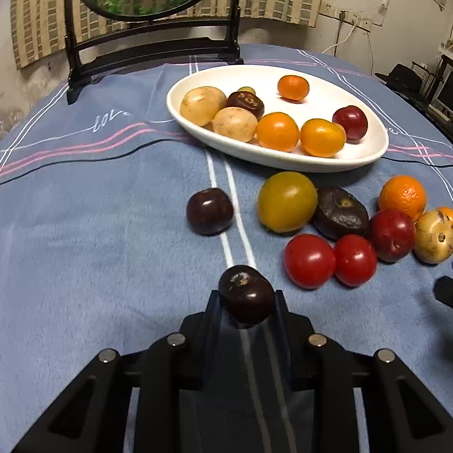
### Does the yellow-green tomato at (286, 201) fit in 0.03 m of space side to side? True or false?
false

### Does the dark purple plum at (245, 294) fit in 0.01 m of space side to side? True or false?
false

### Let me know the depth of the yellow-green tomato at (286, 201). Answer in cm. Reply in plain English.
The camera is separated from the yellow-green tomato at (286, 201) by 13.9 cm.

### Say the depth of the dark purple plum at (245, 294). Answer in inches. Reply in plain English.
The range from the camera to the dark purple plum at (245, 294) is 4.2 in.

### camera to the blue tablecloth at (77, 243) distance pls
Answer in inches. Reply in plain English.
Along the camera's viewing axis, the blue tablecloth at (77, 243) is 5.3 in out.

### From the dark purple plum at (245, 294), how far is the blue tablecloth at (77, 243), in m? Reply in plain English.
Measured point to point, the dark purple plum at (245, 294) and the blue tablecloth at (77, 243) are 0.128 m apart.

